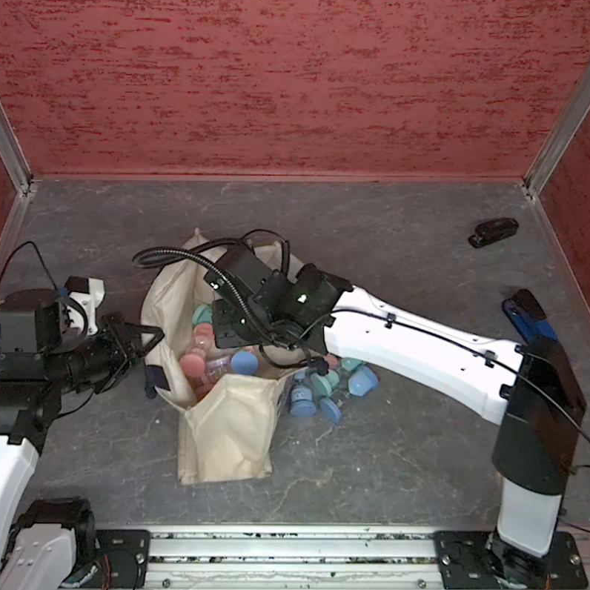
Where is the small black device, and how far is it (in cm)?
(488, 232), 110.0 cm
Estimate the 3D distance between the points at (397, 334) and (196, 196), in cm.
75.3
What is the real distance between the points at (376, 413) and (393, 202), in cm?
48.6
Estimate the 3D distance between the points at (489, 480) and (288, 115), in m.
0.75
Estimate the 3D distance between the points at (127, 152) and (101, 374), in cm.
66.6
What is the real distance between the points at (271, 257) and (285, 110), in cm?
40.3
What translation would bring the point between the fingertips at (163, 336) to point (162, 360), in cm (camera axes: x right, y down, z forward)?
0.2, 2.9, -1.6
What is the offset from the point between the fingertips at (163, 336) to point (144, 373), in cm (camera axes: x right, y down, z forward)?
-1.6, 3.9, -4.9
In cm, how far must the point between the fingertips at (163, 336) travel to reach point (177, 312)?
8.4
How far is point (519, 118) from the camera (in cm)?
113.6
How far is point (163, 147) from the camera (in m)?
1.20
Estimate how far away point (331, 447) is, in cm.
85.8
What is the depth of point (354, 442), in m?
0.86
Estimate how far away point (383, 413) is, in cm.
89.5
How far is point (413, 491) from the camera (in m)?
0.82
